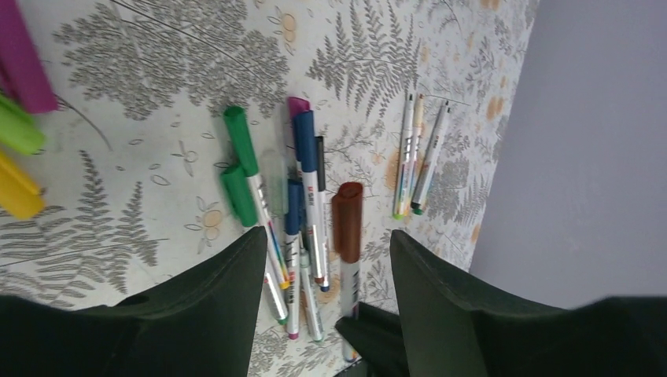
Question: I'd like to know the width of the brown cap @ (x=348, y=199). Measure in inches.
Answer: around 0.5in

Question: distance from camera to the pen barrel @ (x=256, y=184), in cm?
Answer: around 21.4cm

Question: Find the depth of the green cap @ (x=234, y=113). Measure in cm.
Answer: around 19.1cm

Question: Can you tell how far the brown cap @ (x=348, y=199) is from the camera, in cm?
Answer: around 14.4cm

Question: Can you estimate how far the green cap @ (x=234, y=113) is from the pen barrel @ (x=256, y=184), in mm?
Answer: around 46mm

